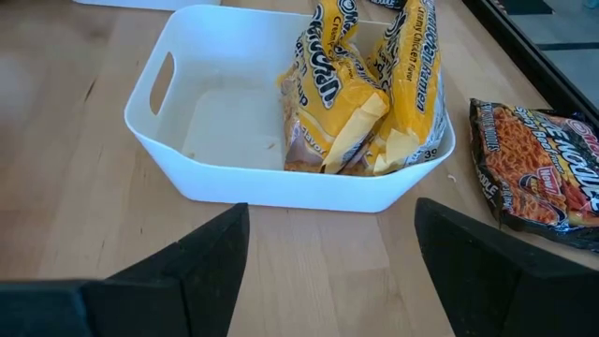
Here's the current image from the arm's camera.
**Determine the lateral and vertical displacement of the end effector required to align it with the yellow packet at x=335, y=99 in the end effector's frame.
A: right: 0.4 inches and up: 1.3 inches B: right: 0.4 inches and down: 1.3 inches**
A

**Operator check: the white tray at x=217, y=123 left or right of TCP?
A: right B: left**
B

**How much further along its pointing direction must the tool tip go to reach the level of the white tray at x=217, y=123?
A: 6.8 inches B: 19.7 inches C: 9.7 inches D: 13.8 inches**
A

